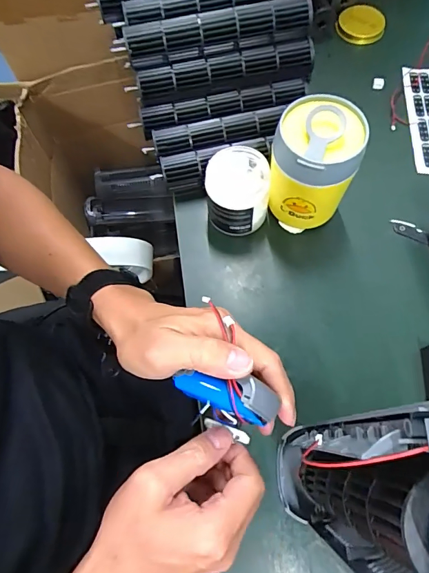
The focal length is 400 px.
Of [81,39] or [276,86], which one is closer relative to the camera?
[276,86]

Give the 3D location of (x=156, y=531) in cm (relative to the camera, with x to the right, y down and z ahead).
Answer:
(-3.6, 15.3, 25.1)

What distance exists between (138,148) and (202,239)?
78.0cm

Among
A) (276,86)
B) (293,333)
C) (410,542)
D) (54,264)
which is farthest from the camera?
(276,86)

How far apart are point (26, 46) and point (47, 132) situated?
0.316 metres

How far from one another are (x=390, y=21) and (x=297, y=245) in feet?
1.386

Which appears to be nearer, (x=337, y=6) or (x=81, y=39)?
(x=337, y=6)

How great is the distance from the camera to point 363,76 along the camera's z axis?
0.595 m

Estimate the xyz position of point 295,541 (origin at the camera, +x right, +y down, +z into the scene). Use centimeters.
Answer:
(7.9, 24.9, 39.2)

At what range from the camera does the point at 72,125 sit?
108.2cm

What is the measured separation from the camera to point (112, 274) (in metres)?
0.359

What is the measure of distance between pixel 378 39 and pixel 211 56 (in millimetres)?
297

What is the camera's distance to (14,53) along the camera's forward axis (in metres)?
1.197

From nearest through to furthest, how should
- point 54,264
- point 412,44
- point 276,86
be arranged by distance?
point 54,264 < point 276,86 < point 412,44

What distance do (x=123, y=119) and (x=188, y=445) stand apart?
0.995m

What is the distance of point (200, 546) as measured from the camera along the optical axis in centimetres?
24.8

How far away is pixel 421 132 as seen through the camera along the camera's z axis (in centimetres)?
55.7

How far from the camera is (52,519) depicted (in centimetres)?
35.7

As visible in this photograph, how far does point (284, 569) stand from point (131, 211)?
0.931 metres

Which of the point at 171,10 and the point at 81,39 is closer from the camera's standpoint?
the point at 171,10

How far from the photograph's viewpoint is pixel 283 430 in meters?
0.399

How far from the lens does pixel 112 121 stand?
1.082m

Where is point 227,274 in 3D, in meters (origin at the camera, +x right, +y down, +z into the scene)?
(0.015, -0.015, 0.485)
